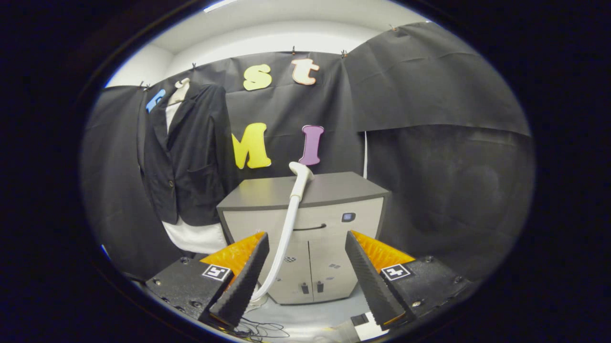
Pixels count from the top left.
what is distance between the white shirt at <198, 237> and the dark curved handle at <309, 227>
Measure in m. About 0.451 m.
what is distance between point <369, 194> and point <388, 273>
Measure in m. About 0.431 m.
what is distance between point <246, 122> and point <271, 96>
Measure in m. About 0.258 m.
